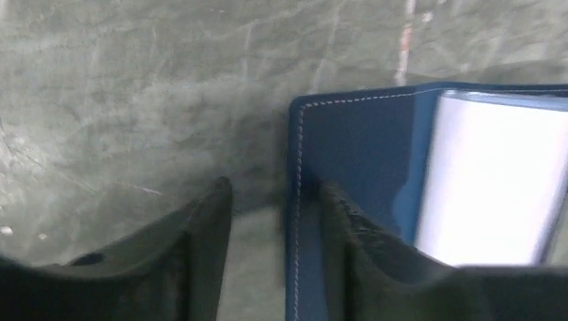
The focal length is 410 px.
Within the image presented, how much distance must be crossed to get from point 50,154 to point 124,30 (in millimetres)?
48

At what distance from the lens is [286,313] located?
18.8cm

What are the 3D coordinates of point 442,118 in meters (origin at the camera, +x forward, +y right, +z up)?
(0.174, 0.069, 0.018)

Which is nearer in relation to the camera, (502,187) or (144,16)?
(144,16)

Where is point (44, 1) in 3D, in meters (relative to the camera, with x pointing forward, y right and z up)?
(0.119, -0.071, 0.048)

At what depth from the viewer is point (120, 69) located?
0.435 feet

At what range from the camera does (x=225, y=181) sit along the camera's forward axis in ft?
0.46

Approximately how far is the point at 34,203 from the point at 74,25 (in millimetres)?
62

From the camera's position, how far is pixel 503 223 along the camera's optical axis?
17.4cm

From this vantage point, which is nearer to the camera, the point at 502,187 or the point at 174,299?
the point at 174,299

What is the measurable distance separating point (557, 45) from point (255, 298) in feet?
0.62

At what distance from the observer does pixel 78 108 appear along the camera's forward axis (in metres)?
0.13

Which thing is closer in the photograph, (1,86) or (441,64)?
(1,86)

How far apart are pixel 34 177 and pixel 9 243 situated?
0.086 feet

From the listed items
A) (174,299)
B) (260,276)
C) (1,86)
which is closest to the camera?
(174,299)

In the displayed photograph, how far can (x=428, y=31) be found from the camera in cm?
16.4

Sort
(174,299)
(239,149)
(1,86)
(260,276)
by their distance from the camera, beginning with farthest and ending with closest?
1. (260,276)
2. (239,149)
3. (1,86)
4. (174,299)

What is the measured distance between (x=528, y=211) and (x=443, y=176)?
37mm

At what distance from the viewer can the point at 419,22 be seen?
0.16 meters

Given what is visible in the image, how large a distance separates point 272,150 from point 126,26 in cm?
6.9

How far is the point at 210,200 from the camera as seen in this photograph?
0.12 metres

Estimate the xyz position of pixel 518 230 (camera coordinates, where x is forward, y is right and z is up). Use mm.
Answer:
(174, 102, -30)

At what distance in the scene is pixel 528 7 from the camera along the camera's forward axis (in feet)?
0.58
